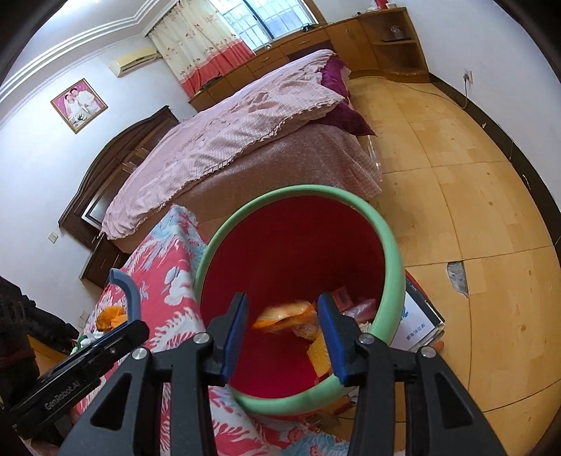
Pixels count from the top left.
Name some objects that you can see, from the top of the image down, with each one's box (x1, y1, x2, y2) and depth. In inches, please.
pink bedspread: [102, 50, 343, 239]; 21.4 in
bed: [59, 50, 380, 286]; 20.5 in
wooden cabinet: [253, 56, 290, 79]; 80.7 in
wooden cabinet: [226, 65, 255, 92]; 89.3 in
wooden cabinet: [208, 78, 236, 103]; 96.5 in
wooden cabinet: [190, 90, 216, 112]; 103.8 in
red floral cloth: [78, 205, 348, 456]; 11.0 in
wooden cabinet: [80, 235, 130, 288]; 54.1 in
white book: [390, 279, 445, 351]; 11.5 in
pink plastic wrapper: [343, 299, 378, 323]; 12.8 in

